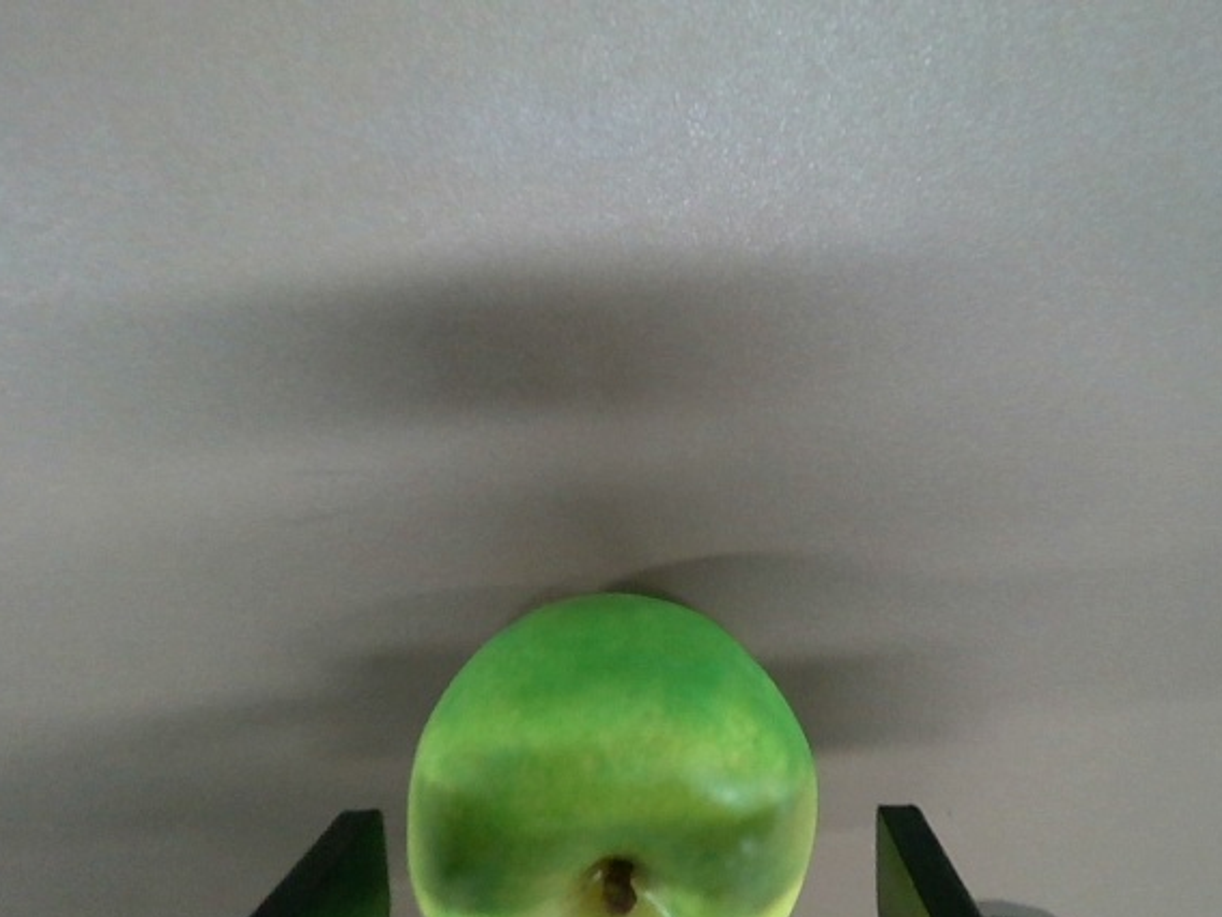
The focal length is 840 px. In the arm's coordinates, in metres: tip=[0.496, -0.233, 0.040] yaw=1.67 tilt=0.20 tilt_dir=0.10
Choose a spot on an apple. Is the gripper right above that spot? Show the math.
Apple: pixel (612, 801)
Spot straight below the gripper: (632, 823)
Offset right in the picture ≈ -0.002 m
Offset up in the picture ≈ 0.017 m
Picture right, in the arm's axes = (cos(yaw), sin(yaw)) = (cos(1.67), sin(1.67)) = (-0.099, 0.995)
Picture up, in the arm's axes = (-sin(yaw), cos(yaw)) = (-0.995, -0.099)
Move = offset right · picture right + offset up · picture up = -0.002 · (-0.099, 0.995) + 0.017 · (-0.995, -0.099) = (-0.017, -0.004) m
New position = tip + move = (0.496, -0.233) + (-0.017, -0.004) = (0.479, -0.237) m
Length of the move = √((-0.017)² + (-0.004)²) = 0.017 m
Lined up (within 0.02 m)? 0.017 < 0.02, so yes
